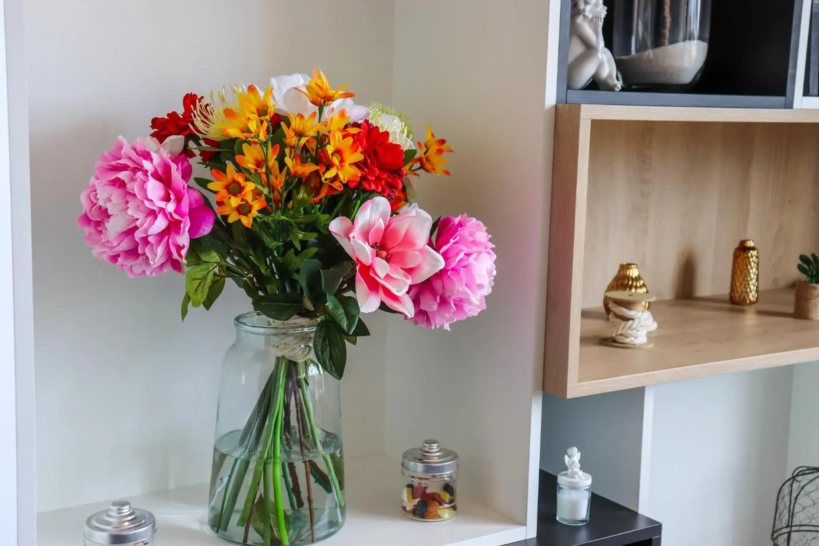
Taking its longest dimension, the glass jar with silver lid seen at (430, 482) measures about 0.1 m.
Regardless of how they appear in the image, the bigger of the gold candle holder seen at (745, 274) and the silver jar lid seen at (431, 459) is the gold candle holder.
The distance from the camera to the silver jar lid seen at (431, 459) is 1.7 m.
